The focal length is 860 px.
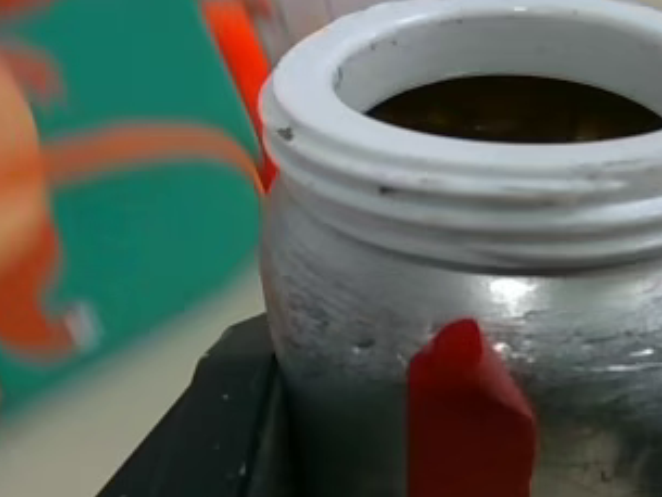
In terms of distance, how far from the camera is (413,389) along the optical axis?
0.061 meters

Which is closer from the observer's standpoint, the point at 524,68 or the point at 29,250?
the point at 524,68

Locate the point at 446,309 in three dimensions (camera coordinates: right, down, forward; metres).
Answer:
(0.008, 0.004, 0.060)

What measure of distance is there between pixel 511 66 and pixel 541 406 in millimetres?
35

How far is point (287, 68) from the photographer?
0.236 feet

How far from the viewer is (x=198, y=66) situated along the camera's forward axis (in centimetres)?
35.1

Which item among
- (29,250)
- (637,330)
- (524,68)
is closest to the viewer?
(637,330)

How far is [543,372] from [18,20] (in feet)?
1.012

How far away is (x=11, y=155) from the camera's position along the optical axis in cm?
31.7

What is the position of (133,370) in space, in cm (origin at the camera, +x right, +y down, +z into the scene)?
(-7.5, 4.7, 33.5)

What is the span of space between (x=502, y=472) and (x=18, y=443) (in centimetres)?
28.2

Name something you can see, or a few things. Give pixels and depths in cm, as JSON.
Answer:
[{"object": "jar", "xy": [515, 474], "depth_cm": 6.1}]

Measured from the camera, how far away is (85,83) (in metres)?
0.330

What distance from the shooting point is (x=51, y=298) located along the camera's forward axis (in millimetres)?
322

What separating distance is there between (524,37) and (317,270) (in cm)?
3.1

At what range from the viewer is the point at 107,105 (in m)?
0.332

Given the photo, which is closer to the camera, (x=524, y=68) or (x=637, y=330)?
(x=637, y=330)

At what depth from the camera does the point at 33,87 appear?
32.4cm
